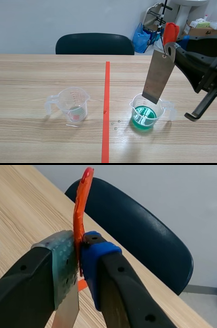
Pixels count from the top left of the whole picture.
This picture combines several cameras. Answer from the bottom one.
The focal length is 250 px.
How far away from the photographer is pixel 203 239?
55.65 inches

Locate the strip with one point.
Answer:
(62, 326)

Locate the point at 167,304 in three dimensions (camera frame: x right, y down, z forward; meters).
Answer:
(0.131, 0.129, 0.554)

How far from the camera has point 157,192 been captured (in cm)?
112.6

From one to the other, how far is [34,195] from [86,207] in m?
0.150

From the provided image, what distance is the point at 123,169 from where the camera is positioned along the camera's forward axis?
3.326 ft

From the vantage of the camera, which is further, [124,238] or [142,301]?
[124,238]

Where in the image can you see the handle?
(81, 205)

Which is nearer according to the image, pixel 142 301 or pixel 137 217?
pixel 142 301

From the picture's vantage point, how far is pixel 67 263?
11.8 cm

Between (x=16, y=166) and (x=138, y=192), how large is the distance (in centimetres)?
56.6

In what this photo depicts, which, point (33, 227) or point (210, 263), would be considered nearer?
point (33, 227)

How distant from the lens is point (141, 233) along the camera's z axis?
66.9 cm

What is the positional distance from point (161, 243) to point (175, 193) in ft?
1.924

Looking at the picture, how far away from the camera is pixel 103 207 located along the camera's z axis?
2.309 feet

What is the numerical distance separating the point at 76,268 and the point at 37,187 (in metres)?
0.616

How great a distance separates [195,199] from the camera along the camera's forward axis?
1198 millimetres

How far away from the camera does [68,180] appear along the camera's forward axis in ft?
3.285

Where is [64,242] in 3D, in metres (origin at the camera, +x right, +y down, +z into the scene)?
(-0.021, -0.002, 0.113)
